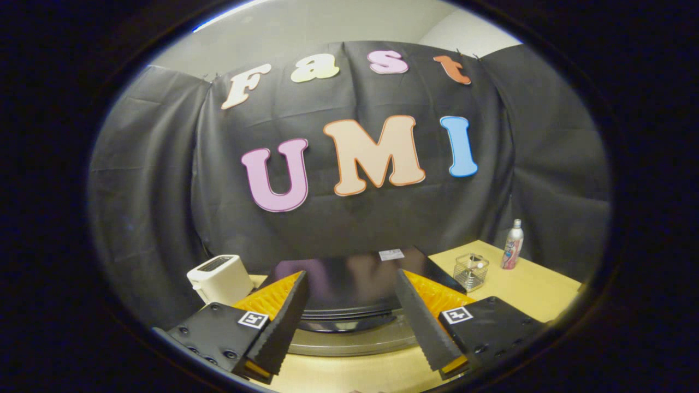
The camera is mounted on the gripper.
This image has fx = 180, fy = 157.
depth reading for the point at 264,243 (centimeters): 68.2
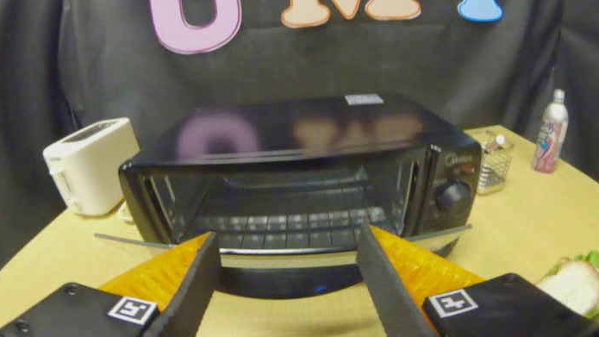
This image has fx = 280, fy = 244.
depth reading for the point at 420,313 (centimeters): 7.3
